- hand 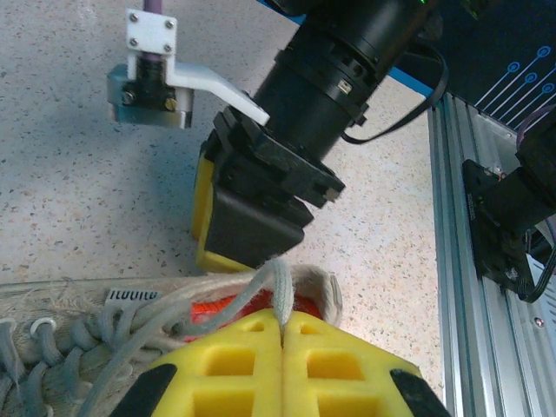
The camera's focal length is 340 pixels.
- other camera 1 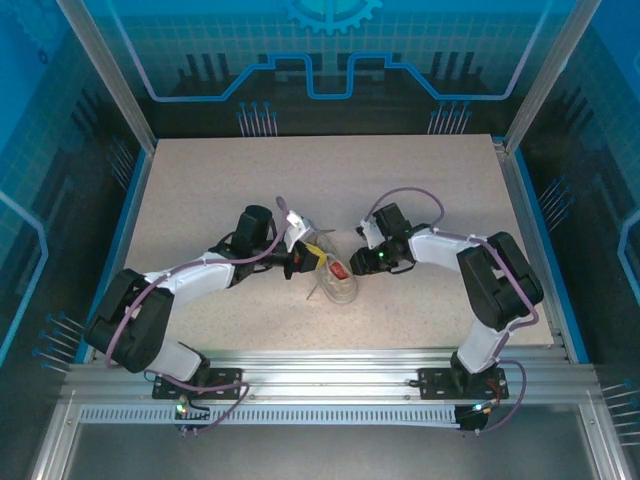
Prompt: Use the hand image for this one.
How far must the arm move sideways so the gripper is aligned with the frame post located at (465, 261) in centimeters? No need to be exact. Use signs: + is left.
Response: -19

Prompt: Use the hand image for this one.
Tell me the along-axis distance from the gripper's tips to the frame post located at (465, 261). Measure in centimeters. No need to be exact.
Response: 23

